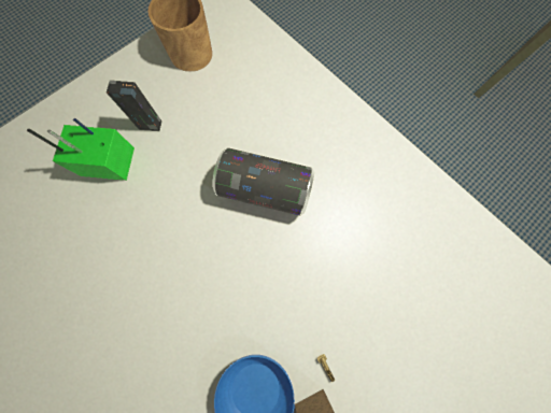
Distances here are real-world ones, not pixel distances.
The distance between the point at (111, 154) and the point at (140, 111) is 0.069 meters.
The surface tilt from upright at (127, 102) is 0 deg.
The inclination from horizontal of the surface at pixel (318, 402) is 90 deg.
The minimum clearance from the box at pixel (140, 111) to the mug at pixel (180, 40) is 0.093 meters.
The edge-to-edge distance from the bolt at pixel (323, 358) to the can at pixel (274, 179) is 0.174 meters.
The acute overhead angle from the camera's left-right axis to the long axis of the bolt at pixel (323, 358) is 63 deg.
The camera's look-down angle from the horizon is 76 deg.
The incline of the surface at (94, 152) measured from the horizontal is 1 deg.
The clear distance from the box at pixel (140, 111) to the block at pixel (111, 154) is 0.029 meters.
